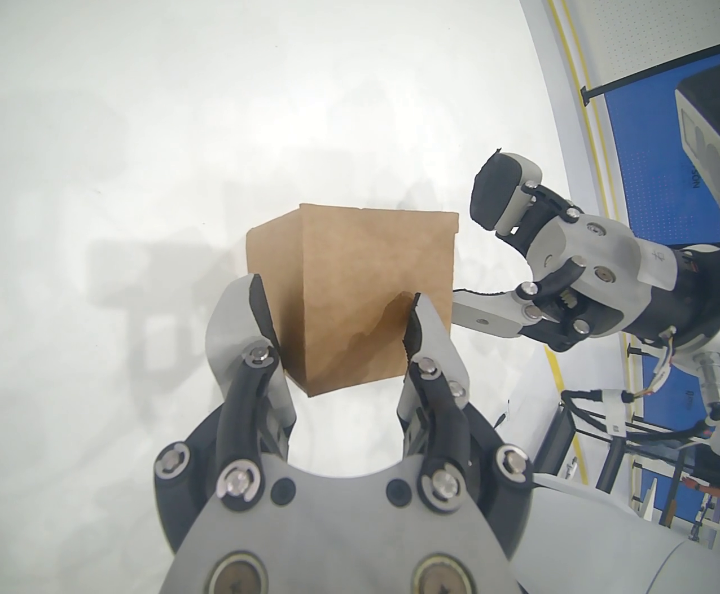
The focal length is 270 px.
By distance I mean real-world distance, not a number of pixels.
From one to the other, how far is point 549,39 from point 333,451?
2820 millimetres

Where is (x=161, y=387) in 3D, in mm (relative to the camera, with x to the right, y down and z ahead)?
(-112, 51, 142)

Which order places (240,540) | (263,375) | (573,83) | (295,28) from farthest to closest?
(573,83)
(295,28)
(263,375)
(240,540)

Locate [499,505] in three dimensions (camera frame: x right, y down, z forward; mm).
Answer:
(33, 50, 62)

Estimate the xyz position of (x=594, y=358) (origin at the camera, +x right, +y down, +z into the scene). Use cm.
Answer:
(221.6, 57.9, 254.6)

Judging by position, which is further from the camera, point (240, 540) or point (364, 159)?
point (364, 159)

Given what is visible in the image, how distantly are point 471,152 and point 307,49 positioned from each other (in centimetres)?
20.4

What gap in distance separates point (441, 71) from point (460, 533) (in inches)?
13.89

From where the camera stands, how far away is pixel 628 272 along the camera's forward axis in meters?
0.15

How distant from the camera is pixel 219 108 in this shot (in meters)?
0.15

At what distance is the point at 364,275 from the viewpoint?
12.0cm

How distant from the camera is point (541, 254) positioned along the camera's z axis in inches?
7.32

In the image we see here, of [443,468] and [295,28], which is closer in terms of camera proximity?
[443,468]

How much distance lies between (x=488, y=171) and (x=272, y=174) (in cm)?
16.3

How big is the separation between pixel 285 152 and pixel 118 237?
0.366ft

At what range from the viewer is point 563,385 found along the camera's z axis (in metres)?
2.13

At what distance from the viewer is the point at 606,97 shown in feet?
6.75

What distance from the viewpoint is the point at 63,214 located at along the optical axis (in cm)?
11.2

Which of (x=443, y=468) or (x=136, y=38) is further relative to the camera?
(x=136, y=38)

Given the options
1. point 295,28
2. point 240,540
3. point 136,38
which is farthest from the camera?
point 295,28

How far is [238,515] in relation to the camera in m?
0.05

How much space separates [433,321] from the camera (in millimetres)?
115

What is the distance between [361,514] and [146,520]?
0.17m
